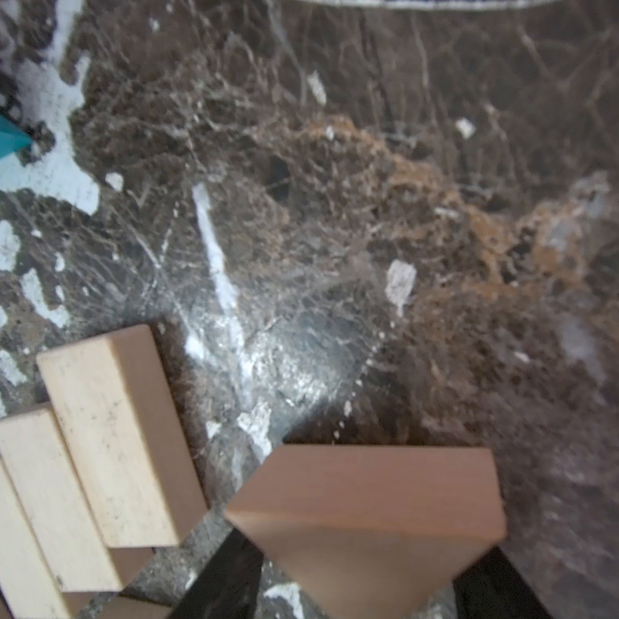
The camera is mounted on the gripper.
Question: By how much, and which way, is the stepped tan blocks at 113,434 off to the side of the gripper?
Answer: 7 cm left

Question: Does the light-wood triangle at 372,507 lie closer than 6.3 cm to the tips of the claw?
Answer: yes

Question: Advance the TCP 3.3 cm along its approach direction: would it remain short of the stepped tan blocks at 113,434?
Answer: no

